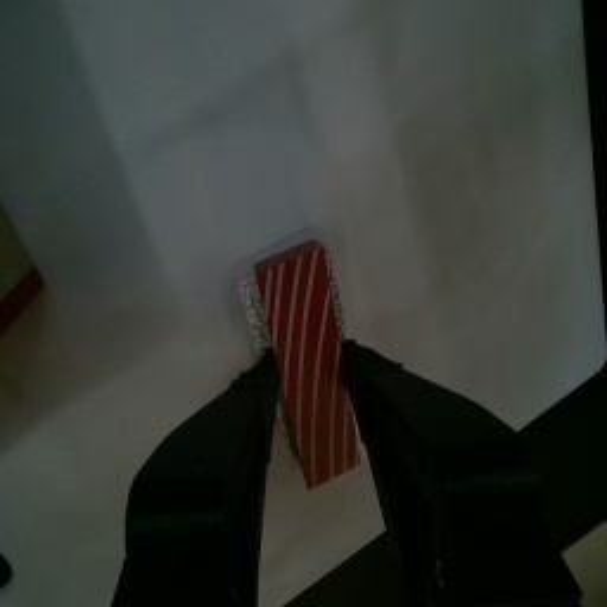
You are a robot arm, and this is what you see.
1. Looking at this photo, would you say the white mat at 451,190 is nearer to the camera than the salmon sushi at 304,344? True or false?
False
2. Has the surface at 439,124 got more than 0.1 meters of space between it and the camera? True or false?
True
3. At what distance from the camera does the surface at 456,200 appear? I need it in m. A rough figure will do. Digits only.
0.17
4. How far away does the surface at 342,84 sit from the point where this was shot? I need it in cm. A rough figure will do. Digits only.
15
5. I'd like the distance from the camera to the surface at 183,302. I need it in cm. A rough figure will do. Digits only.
16
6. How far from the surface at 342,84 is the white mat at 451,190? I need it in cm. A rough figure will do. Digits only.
6
